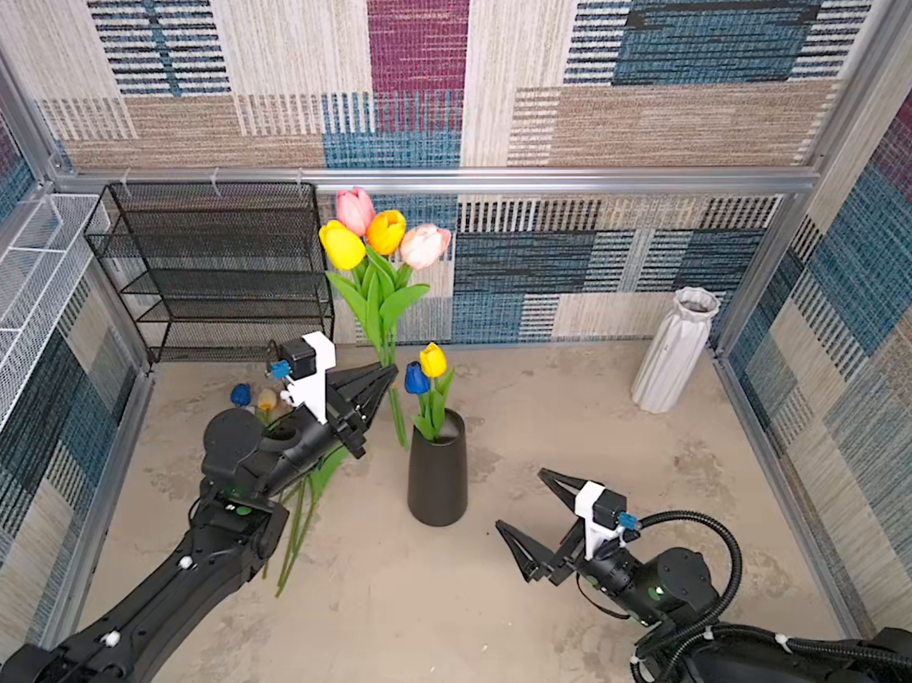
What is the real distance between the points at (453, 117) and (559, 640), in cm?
79.0
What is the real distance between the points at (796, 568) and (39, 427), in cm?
118.5
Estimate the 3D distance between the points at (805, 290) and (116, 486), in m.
1.236
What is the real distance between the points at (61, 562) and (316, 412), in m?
0.622
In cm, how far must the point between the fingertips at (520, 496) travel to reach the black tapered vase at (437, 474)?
18.2
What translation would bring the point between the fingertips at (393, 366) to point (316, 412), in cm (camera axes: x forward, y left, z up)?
-5.8, 7.9, -5.2
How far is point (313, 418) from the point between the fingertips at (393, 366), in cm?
11.2
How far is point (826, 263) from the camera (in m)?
0.977
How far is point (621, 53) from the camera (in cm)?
84.9
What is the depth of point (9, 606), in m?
0.839
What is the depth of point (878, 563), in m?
0.881
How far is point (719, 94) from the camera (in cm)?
90.3
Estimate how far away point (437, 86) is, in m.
0.878
